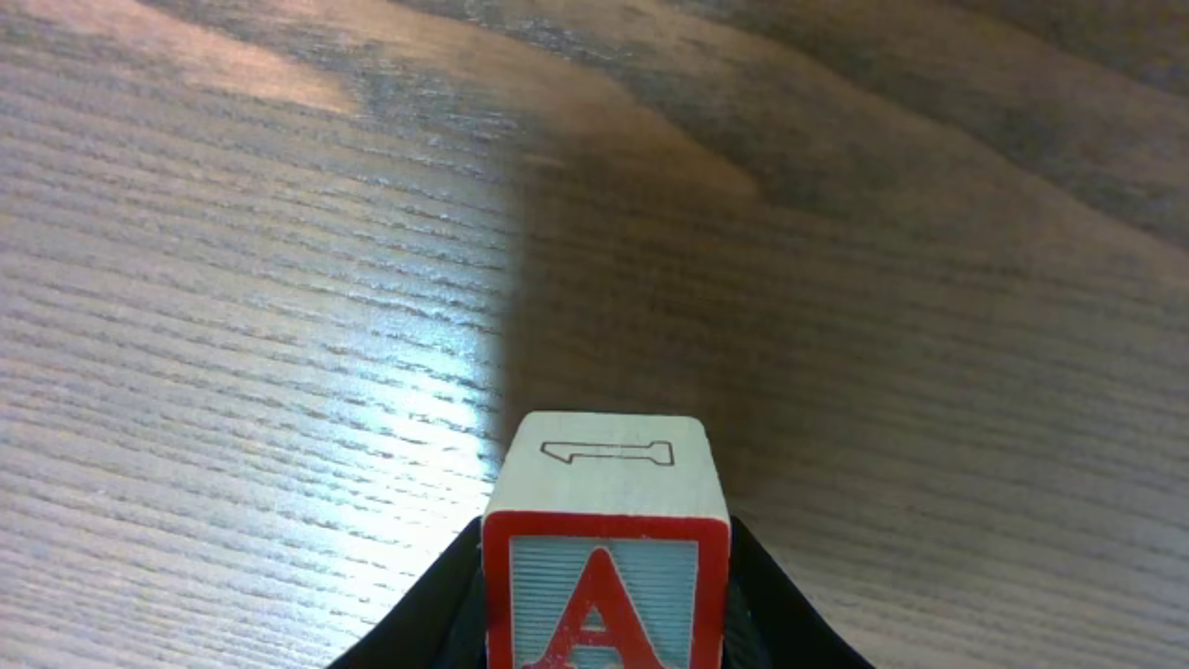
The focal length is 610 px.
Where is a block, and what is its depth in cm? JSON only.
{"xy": [604, 519], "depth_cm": 6.8}
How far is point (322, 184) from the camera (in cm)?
9.2
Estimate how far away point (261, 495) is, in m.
0.11
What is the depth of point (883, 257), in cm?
9.1
